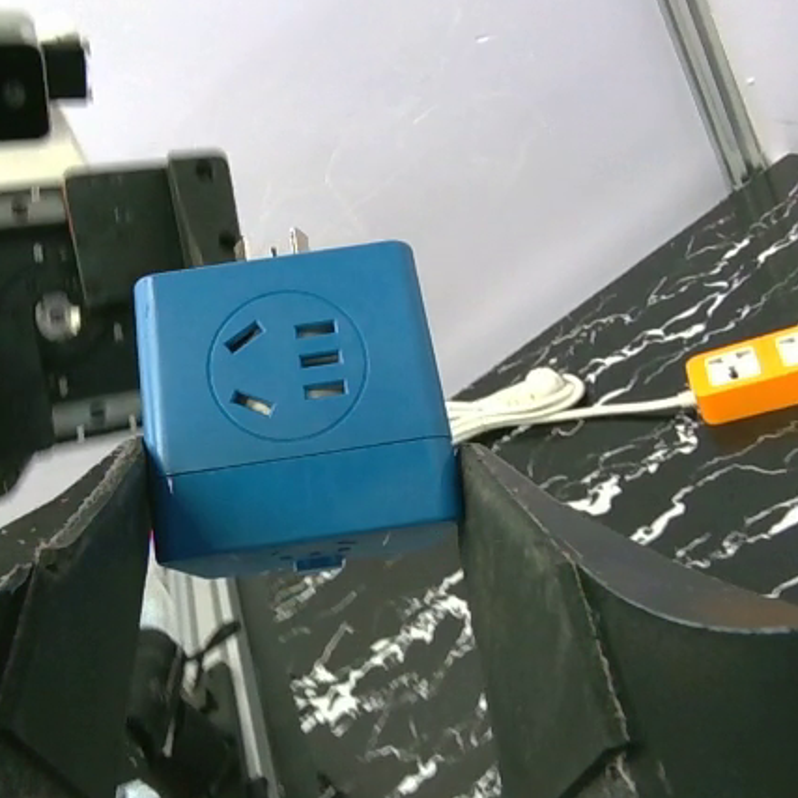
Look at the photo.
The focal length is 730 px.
For a 100 mm opening, is the blue cube plug at pixel [298, 425] narrow enough? (Y/N) Y
What is the distance between the camera and the blue cube plug at pixel [298, 425] in millimeters? A rough figure will do. 138 mm
